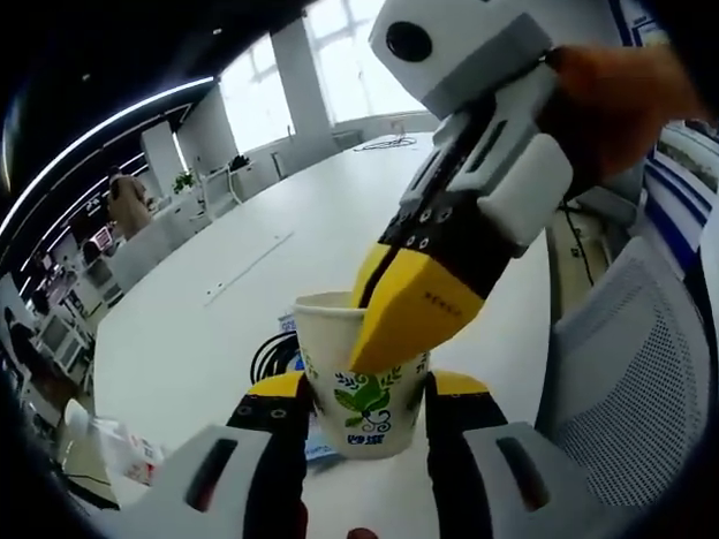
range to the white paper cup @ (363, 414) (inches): 4
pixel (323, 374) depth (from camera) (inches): 4
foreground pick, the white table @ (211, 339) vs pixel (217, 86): white table @ (211, 339)
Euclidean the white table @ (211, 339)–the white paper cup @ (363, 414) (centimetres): 37
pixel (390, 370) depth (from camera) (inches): 3
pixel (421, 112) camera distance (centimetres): 200
